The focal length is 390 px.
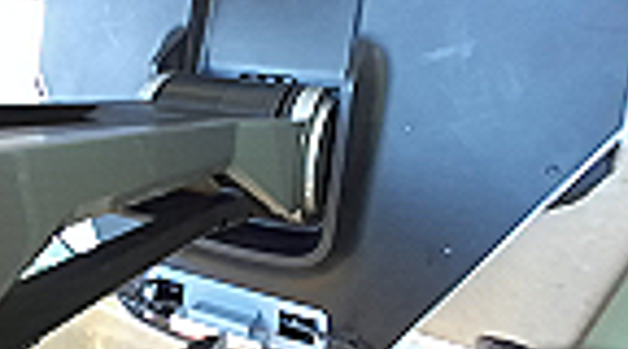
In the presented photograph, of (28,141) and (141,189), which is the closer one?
(28,141)

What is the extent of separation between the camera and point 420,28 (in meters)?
0.37

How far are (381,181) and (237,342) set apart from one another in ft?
0.75

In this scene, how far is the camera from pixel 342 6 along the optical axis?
40.3 cm

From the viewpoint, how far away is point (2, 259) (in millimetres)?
110

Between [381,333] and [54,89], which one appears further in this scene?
[54,89]

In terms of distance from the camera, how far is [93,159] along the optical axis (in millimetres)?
134

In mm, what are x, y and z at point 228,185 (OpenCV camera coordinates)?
(-56, 7, 258)

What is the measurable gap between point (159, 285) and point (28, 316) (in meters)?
0.34

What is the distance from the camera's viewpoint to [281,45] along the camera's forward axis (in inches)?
16.64

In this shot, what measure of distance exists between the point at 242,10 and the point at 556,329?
0.63 metres

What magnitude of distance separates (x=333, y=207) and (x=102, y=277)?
0.22 m

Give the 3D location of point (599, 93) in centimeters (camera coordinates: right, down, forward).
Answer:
(23.4, -6.7, 33.2)

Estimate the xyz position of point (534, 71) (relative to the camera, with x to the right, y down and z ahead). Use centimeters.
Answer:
(18.9, -8.9, 34.6)

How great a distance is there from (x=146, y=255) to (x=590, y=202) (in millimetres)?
601

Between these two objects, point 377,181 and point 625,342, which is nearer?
point 377,181

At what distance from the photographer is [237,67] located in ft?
1.43

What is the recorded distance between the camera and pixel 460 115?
359 millimetres

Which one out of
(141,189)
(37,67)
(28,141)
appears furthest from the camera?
(37,67)

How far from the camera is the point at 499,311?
0.62 m

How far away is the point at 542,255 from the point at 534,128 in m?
0.33

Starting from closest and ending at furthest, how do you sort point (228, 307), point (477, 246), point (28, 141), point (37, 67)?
point (28, 141) < point (477, 246) < point (228, 307) < point (37, 67)

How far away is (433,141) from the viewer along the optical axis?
0.36m
